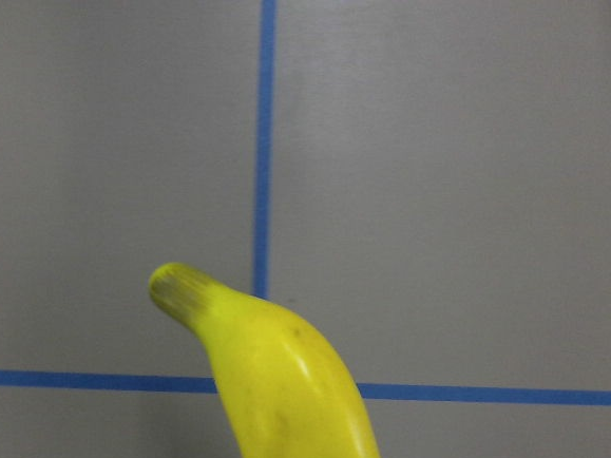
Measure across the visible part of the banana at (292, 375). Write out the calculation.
Actual size ≈ 3.5 cm
Edges: (225, 409), (337, 354)
Size in pixels = sqrt((337 - 225)^2 + (409 - 354)^2) = 125 px
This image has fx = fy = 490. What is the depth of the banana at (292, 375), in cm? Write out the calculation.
Distance = focal length * actual size / size in pixels = 490 * 3.5 / 125 = 13.7 cm
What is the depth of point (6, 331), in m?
0.312
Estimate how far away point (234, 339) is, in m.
0.140
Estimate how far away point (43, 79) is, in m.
0.318
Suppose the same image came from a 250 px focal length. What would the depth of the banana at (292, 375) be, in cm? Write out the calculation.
Distance = focal length * actual size / size in pixels = 250 * 3.5 / 125 = 7.0 cm
